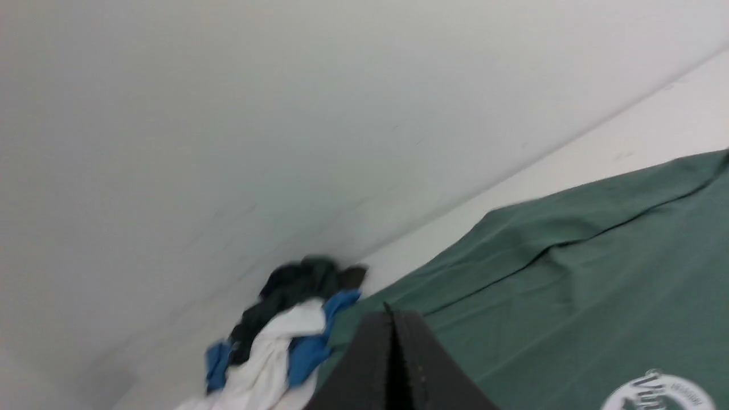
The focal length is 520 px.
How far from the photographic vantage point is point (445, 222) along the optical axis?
90.2cm

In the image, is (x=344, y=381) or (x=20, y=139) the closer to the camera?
(x=344, y=381)

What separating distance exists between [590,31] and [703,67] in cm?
15.7

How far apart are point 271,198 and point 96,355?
2.045 ft

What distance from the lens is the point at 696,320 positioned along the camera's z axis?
0.408m

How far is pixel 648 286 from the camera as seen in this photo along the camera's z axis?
467mm

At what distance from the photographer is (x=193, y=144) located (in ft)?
2.746

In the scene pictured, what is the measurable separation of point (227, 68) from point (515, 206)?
466 mm

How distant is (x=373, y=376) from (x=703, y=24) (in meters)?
0.773

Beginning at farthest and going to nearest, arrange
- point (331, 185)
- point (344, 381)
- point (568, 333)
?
point (331, 185)
point (568, 333)
point (344, 381)

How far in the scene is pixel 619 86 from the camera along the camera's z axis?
73.0cm

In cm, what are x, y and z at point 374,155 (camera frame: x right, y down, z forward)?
(-0.2, -9.5, 82.9)

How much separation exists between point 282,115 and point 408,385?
745 millimetres

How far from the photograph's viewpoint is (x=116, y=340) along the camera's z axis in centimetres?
113.0

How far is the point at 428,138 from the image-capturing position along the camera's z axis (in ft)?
2.633

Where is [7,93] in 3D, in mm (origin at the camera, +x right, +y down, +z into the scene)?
(-567, -187, 797)

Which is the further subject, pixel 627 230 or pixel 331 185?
pixel 331 185

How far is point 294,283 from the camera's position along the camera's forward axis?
990 millimetres

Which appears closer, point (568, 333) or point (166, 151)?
point (568, 333)

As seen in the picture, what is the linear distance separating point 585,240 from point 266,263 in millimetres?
601

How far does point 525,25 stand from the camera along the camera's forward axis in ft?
2.241

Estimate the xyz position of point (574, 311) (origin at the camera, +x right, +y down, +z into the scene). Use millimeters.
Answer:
(194, 95, 506)

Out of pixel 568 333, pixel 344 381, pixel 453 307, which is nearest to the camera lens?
pixel 344 381
